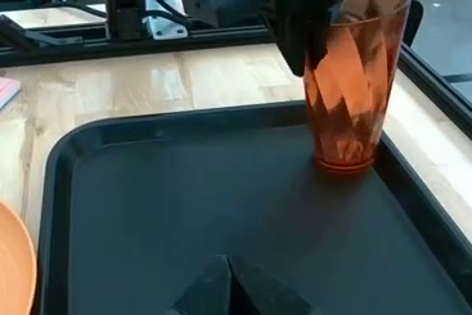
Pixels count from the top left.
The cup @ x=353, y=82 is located 0.30m from the end effector's fingertips.
